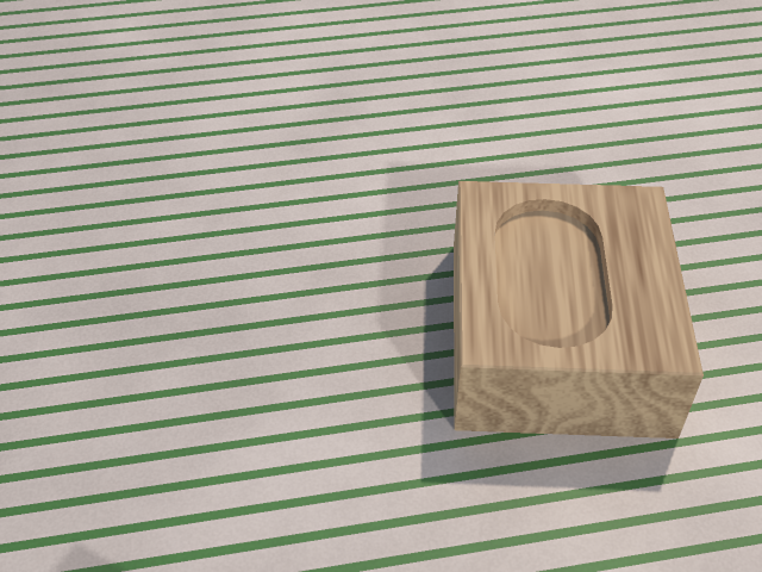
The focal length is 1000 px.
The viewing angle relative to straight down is 42 deg.
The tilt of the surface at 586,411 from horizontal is 90 deg.
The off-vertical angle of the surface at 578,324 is 90 deg.
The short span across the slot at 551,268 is 1.1 inches.
